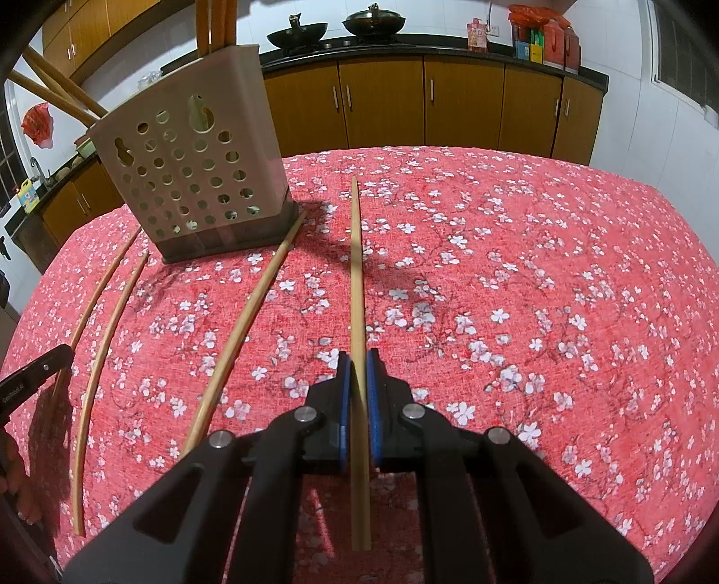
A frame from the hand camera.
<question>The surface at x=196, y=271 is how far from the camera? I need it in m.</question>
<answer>approx. 0.191 m</answer>
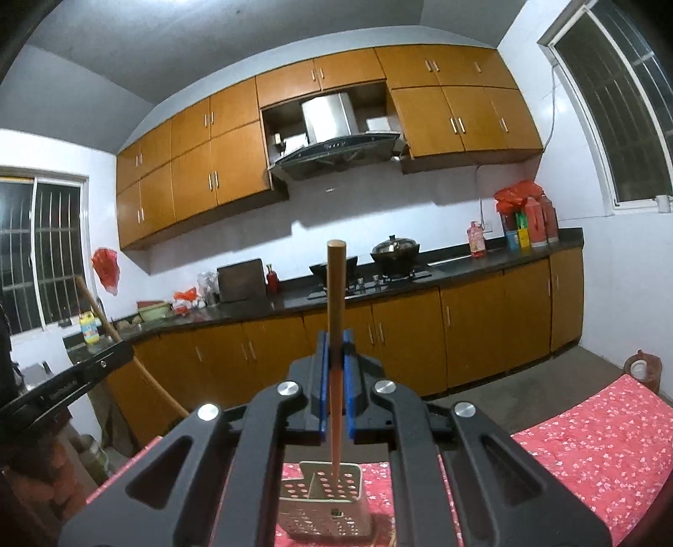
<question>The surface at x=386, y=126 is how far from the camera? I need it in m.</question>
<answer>approx. 1.774 m</answer>
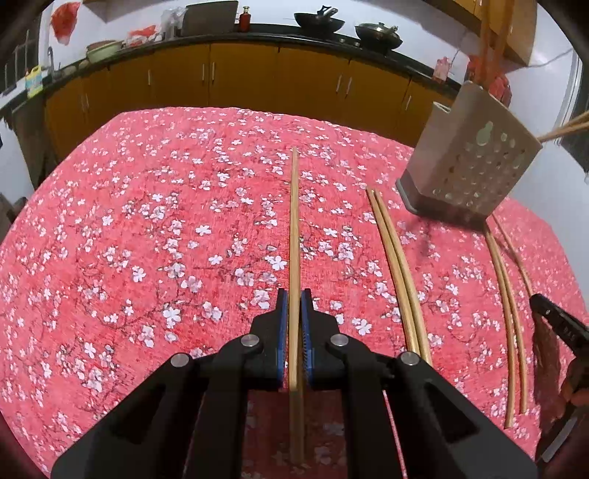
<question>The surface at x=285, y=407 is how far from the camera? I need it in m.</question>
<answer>approx. 0.091 m</answer>
